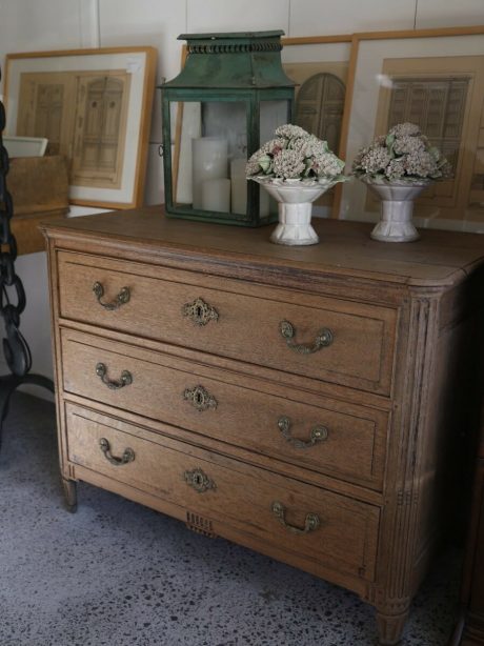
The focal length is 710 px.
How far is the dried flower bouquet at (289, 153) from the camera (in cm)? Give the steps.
Edge pixels: (246, 162), (345, 166)
Physical size ≈ 22.3 cm
Apparent size = √((345 − 246)² + (166 − 162)²) = 99 px
Depth = focal length × physical size ÷ apparent size = 710 × 22.3 ÷ 99 = 159.9 cm
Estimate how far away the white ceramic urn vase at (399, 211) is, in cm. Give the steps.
Edge pixels: (397, 181), (397, 242)
Physical size ≈ 14.9 cm
Apparent size = 242 − 181 = 61 px
Depth = focal length × physical size ÷ apparent size = 710 × 14.9 ÷ 61 = 173.4 cm
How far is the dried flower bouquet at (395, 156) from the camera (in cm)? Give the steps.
Edge pixels: (352, 165), (449, 163)
Physical size ≈ 22.5 cm
Apparent size = √((449 − 352)² + (165 − 163)²) = 97 px
Depth = focal length × physical size ÷ apparent size = 710 × 22.5 ÷ 97 = 164.7 cm
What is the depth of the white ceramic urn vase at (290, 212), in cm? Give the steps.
Edge pixels: (257, 182), (336, 183)
Physical size ≈ 18.5 cm
Apparent size = √((336 − 257)² + (183 − 182)²) = 79 px
Depth = focal length × physical size ÷ apparent size = 710 × 18.5 ÷ 79 = 166.3 cm
